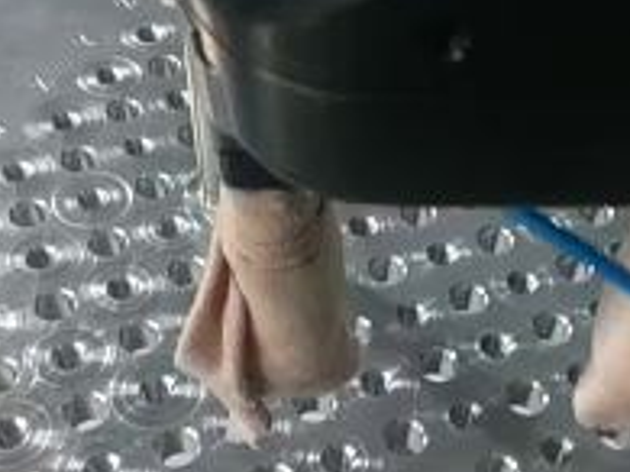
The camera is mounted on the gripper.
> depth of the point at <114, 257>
22.7 centimeters
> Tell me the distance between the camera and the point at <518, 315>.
21.8 centimeters
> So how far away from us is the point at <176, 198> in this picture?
24.0 centimeters
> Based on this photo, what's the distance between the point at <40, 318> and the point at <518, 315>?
10.4 centimeters
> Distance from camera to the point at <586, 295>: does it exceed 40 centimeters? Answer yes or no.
no
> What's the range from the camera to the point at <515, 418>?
19.9 centimeters
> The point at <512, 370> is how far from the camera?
20.8 centimeters
